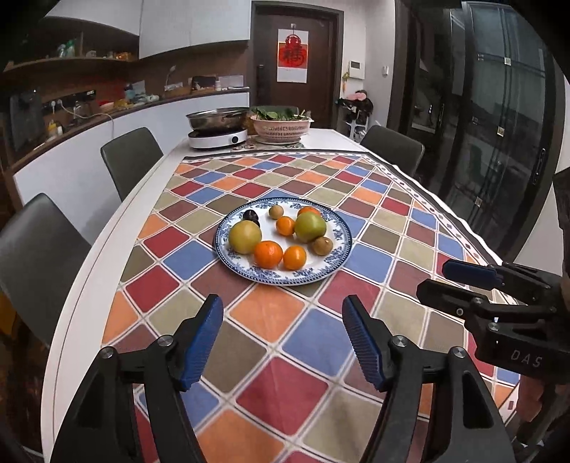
<question>Measure the width of the large green fruit near (310, 228) from the image.</question>
<answer>0.048 m</answer>
<question>What width must the gripper clear to close on the yellow-green fruit near (245, 237)?</question>
<answer>0.043 m</answer>
<question>Say which is nearer to the lens: the yellow-green fruit near (245, 237) or the steel pan.</question>
<answer>the yellow-green fruit</answer>
<question>Tell me the distance between the blue-patterned white plate near (337, 246) and the steel pan near (218, 128).</question>
<answer>0.670 m</answer>
